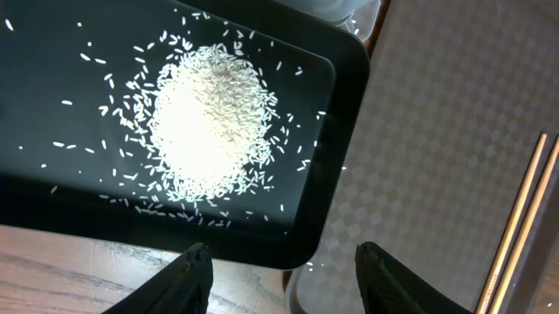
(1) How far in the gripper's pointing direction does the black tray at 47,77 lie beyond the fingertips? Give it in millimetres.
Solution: 133mm
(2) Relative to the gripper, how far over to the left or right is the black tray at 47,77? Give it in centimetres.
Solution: left: 16.6cm
